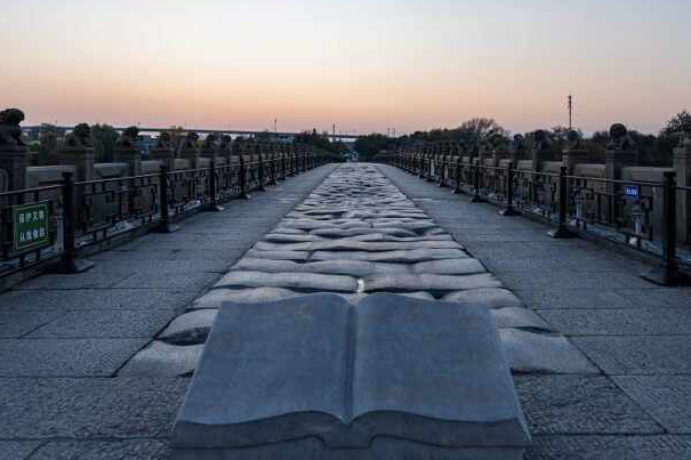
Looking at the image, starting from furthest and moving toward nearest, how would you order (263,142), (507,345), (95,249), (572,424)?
(263,142)
(95,249)
(507,345)
(572,424)

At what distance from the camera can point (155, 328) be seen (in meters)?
4.76

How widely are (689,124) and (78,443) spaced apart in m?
11.4

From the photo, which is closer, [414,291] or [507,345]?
[507,345]

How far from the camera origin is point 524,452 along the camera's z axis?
2.67 metres

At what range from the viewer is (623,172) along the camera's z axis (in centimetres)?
1219

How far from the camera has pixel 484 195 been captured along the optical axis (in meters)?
17.8

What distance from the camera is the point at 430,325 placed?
9.24ft

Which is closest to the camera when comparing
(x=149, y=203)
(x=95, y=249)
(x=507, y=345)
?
(x=507, y=345)

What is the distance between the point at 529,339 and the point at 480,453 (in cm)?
203

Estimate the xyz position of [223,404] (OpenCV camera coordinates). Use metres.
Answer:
(-0.48, 0.68, 2.42)

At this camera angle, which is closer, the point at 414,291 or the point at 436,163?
the point at 414,291

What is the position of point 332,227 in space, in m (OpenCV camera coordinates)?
(-0.21, -0.04, 10.56)

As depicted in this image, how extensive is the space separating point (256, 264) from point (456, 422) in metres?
5.04

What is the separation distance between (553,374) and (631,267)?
4.32 m

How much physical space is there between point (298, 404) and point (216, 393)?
356 mm

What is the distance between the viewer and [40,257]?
7121 mm

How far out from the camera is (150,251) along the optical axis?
874cm

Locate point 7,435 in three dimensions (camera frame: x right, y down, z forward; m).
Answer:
(-1.57, 0.96, 2.89)

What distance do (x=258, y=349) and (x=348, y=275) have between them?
12.5ft

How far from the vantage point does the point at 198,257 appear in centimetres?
816

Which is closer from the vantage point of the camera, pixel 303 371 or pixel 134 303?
pixel 303 371

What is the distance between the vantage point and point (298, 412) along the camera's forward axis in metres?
2.33
